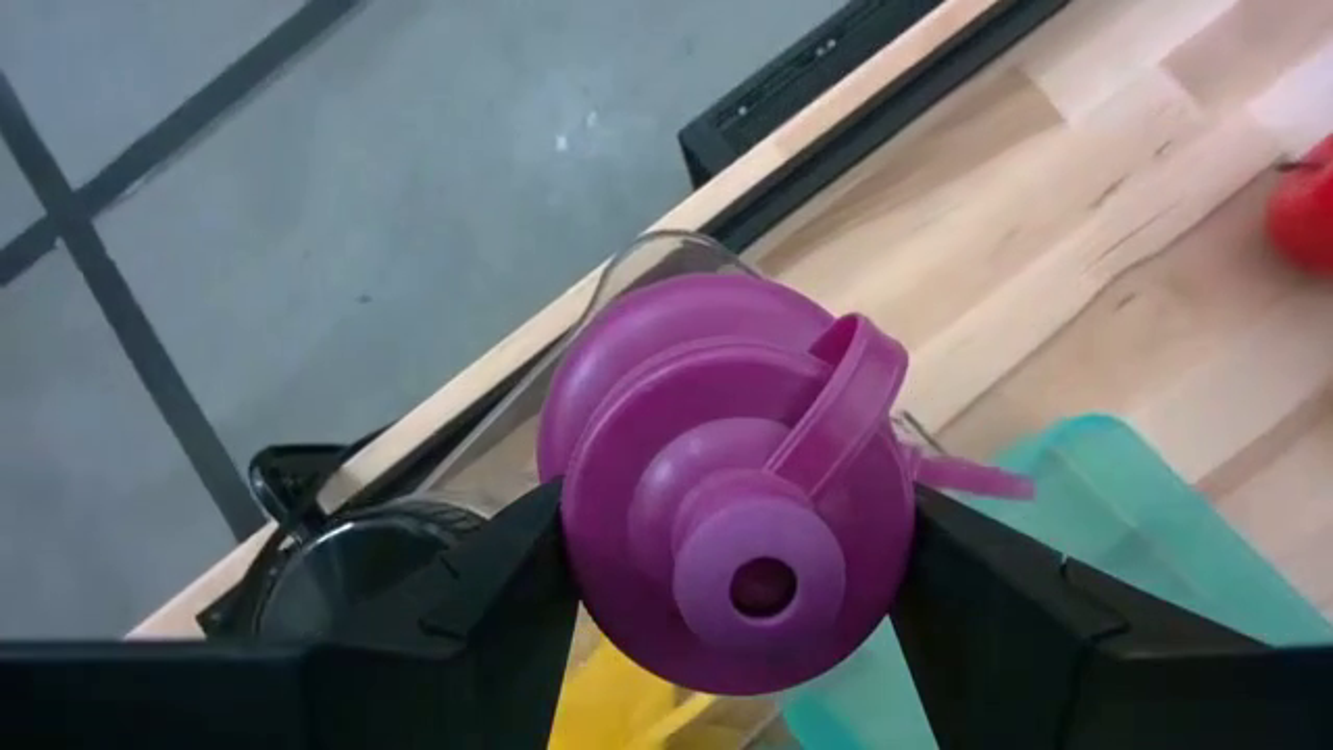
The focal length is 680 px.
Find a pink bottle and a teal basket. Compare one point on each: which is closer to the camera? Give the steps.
Pink bottle: pixel (734, 461), depth ≈ 8.1 cm
Teal basket: pixel (1117, 513), depth ≈ 32.9 cm
Compare the depths: 8.1 < 32.9
Closer to the camera: pink bottle
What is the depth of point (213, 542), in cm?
128.9
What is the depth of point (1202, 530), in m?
0.323
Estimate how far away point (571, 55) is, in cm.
128.9
